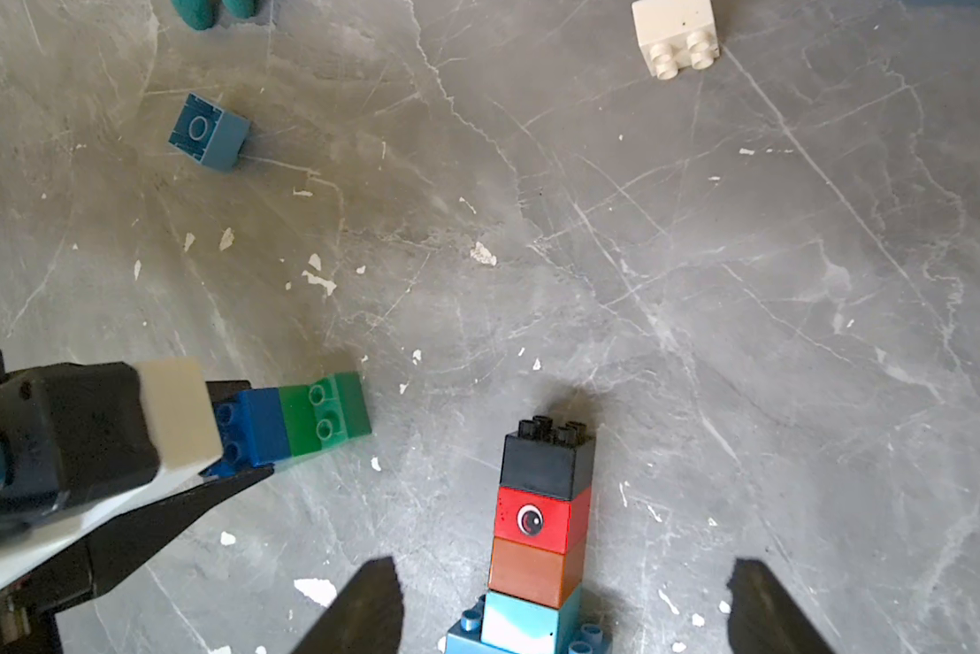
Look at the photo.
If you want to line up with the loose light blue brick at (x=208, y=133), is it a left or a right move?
left
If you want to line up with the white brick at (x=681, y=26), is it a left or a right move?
right
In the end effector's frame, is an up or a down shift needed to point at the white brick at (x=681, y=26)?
up
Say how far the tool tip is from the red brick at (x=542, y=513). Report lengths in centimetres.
approximately 15.1 centimetres
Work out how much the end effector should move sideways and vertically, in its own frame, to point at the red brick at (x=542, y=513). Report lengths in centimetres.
left: 0.5 centimetres, down: 10.6 centimetres
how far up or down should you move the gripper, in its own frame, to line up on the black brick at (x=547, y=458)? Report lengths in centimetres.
down: 8.9 centimetres
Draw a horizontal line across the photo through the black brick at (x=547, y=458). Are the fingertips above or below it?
below
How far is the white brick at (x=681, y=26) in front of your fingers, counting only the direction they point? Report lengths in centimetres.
approximately 20.1 centimetres
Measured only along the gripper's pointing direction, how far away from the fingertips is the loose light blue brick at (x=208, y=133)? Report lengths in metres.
approximately 0.272 metres
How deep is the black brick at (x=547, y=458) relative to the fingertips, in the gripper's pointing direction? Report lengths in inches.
approximately 4.7 inches
